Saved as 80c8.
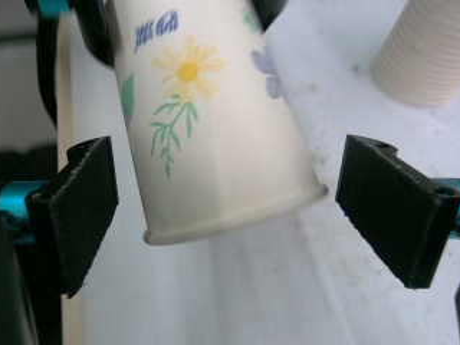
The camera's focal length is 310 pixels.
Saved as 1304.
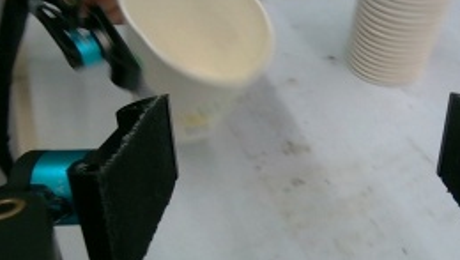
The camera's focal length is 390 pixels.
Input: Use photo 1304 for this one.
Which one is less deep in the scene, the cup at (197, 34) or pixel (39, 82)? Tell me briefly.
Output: the cup at (197, 34)
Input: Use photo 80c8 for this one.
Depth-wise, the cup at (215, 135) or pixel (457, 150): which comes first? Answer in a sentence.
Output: That would be the cup at (215, 135).
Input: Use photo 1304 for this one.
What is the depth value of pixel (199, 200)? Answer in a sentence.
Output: Pixel (199, 200) sits about 26.6 cm away.
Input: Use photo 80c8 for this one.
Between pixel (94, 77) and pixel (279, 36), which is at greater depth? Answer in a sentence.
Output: That would be pixel (279, 36).
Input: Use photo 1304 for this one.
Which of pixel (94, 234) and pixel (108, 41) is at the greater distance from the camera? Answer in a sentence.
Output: I'd go with pixel (108, 41).
